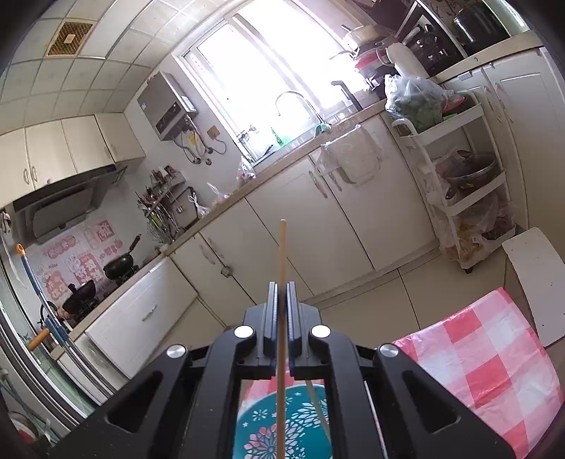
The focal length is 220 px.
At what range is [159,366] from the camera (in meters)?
0.055

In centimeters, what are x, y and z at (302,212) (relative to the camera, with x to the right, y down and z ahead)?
(9.4, -11.4, 102.2)

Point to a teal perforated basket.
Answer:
(301,434)

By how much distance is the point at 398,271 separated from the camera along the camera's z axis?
1.027 metres

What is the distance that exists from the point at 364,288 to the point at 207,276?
0.948 meters

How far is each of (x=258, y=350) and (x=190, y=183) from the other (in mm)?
1839

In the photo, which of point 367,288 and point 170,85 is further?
point 170,85

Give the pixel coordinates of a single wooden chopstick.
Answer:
(281, 268)

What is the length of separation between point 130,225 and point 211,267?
43.77 inches

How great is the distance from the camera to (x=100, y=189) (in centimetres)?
121.9

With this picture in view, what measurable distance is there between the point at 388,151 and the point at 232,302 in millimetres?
1264

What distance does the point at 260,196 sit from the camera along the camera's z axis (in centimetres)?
103.8

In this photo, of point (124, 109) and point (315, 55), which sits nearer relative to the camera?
point (315, 55)

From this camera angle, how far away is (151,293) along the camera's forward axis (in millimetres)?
1069

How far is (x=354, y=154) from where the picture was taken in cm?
73.5

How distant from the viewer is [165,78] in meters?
1.181

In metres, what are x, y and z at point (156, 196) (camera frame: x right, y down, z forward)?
(-1.100, -0.347, 1.655)

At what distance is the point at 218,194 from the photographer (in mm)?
1376

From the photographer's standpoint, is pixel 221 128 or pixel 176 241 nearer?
pixel 176 241
